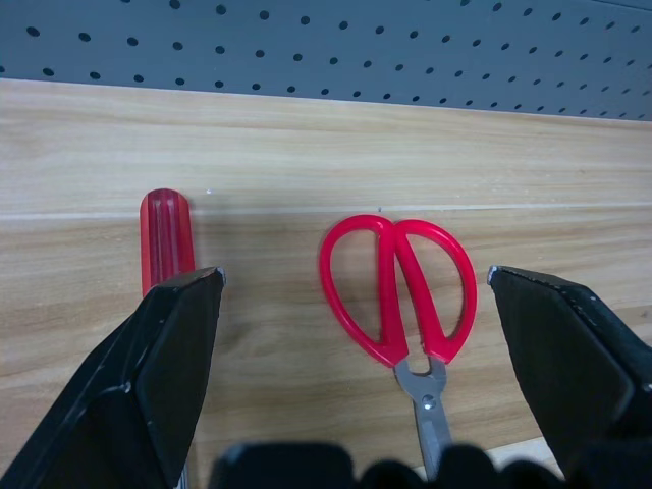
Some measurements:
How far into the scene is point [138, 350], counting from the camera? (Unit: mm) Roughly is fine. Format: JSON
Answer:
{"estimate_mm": 65}
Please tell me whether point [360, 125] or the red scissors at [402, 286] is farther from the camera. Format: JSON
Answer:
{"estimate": "point [360, 125]"}
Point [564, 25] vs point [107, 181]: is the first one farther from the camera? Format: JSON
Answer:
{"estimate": true}
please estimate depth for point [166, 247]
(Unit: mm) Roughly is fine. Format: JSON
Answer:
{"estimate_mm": 177}
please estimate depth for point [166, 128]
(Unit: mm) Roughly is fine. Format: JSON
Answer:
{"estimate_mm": 236}
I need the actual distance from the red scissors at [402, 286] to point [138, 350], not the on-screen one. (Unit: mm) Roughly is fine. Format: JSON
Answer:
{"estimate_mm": 170}
